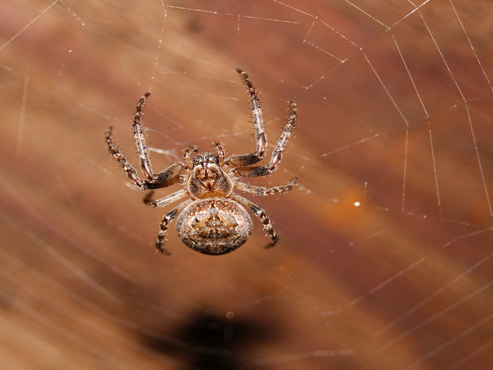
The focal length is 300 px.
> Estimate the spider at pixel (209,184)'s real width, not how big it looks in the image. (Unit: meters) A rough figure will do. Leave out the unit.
0.02
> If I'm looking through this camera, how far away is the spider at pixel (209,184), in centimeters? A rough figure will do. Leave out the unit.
4
